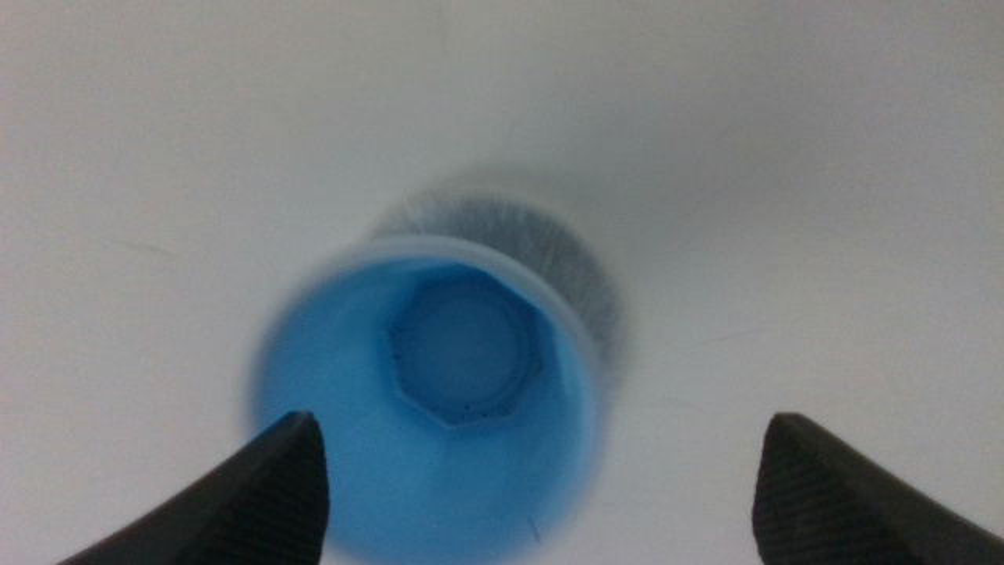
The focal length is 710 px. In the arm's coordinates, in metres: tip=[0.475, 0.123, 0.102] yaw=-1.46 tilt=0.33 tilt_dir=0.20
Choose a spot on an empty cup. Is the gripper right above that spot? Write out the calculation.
Empty cup: at (463, 377)
Going straight down, the gripper lands at: (530, 386)
Error right in the picture ≈ -0.021 m
Error up in the picture ≈ 0.002 m
Picture right, in the arm's axes = (cos(yaw), sin(yaw)) = (cos(-1.46), sin(-1.46)) = (0.111, -0.994)
Picture up, in the arm's axes = (-sin(yaw), cos(yaw)) = (0.994, 0.111)
Move = error right * picture right + error up * picture up = -0.021 * (0.111, -0.994) + 0.002 * (0.994, 0.111) = (0.000, 0.021) m
Target = tip + move = (0.475, 0.123) + (0.000, 0.021) = (0.475, 0.144) m
Distance to move = sqrt(0.000^2 + 0.021^2) = 0.021 m
Lined up (within 0.02 m)? 0.021 >= 0.02, so no
